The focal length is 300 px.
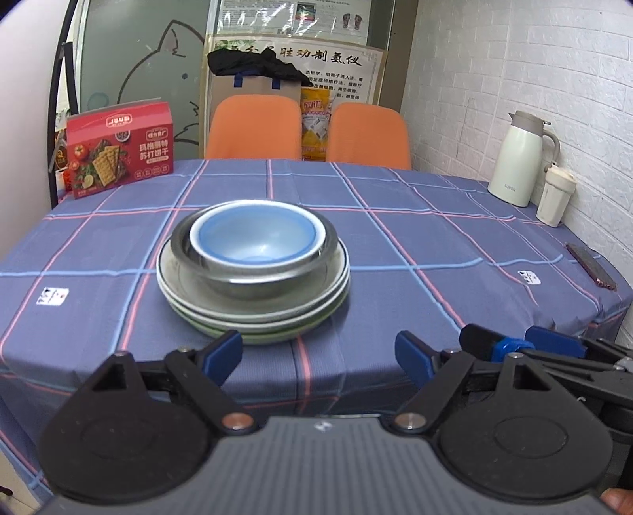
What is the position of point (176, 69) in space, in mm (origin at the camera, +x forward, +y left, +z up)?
(1173, 803, 1030)

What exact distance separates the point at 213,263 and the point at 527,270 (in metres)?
0.43

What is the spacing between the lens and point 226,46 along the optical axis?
45.10 inches

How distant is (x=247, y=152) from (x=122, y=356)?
105.3 cm

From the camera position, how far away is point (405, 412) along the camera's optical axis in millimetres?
60

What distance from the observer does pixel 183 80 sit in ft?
4.00

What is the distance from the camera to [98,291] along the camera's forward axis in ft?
0.77

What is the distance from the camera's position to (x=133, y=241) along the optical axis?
12.50 inches

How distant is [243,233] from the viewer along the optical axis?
0.28m

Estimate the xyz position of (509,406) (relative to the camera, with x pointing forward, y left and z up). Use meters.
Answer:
(0.056, -0.045, -0.036)

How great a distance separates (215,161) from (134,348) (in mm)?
541

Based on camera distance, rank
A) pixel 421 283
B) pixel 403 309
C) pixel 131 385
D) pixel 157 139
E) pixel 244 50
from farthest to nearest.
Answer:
pixel 244 50, pixel 157 139, pixel 421 283, pixel 403 309, pixel 131 385

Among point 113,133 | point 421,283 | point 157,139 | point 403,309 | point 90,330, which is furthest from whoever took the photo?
point 157,139

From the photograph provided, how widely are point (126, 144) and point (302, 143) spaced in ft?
3.44

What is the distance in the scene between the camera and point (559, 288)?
13.84 inches

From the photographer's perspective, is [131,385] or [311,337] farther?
[311,337]

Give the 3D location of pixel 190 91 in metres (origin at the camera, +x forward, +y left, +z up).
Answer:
(1.266, 0.733, 0.919)

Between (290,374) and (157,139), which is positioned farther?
(157,139)

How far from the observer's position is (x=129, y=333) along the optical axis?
20.3cm

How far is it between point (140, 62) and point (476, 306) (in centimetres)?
181.9

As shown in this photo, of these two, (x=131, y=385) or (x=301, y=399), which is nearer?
(x=131, y=385)

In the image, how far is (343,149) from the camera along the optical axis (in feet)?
3.63

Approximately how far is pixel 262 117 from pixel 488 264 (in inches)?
37.16
